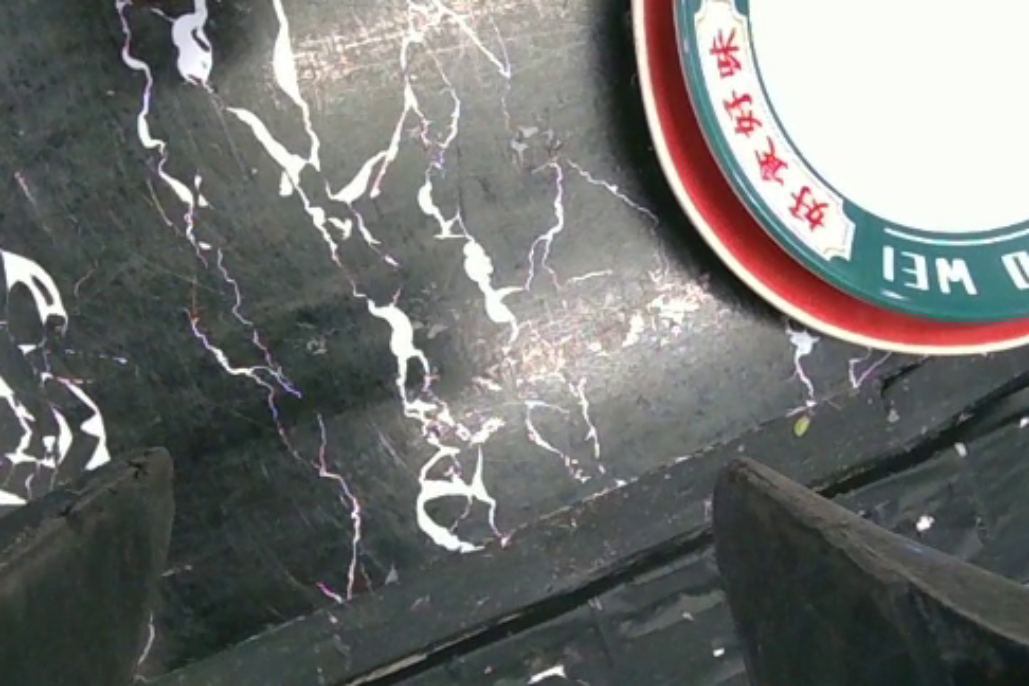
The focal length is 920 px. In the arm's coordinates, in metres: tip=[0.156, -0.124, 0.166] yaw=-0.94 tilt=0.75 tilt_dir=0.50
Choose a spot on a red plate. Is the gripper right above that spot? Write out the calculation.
Red plate: at (847, 318)
Where the gripper would land: (386, 353)
Offset right in the image ≈ 0.145 m
Offset up in the image ≈ 0.014 m
Image right, in the arm's axes = (cos(yaw), sin(yaw)) = (cos(-0.94), sin(-0.94)) = (0.590, -0.808)
Image up, in the arm's axes = (-sin(yaw), cos(yaw)) = (0.808, 0.590)
Move = offset right × image right + offset up × image up = 0.145 × (0.590, -0.808) + 0.014 × (0.808, 0.590) = (0.097, -0.109) m
Goal = tip + move = (0.156, -0.124) + (0.097, -0.109) = (0.253, -0.233) m
Distance to move = √(0.097² + (-0.109)²) = 0.146 m
Lined up (within 0.02 m)? 0.146 ≥ 0.02, so no
